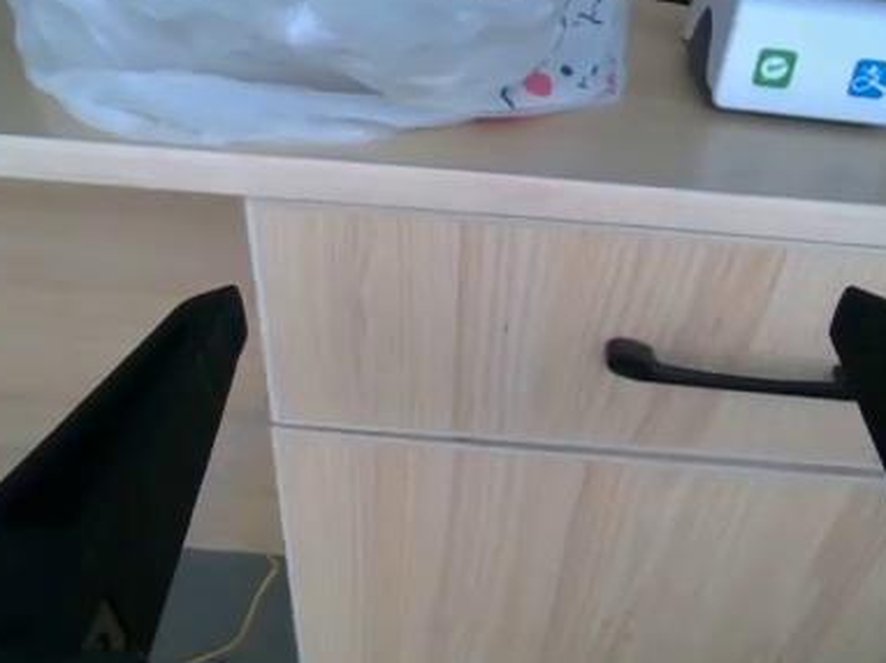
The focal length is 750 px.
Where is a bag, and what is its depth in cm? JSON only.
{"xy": [304, 15], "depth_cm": 22.9}
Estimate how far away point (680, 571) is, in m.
0.471
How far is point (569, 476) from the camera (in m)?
0.418
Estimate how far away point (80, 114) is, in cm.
30.7
